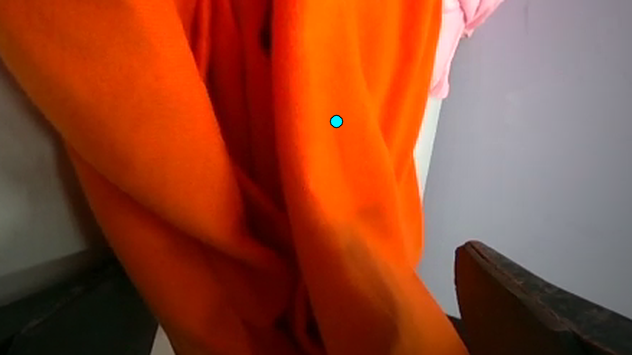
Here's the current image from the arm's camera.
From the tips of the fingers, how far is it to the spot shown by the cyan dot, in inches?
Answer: I estimate 1.8 in.
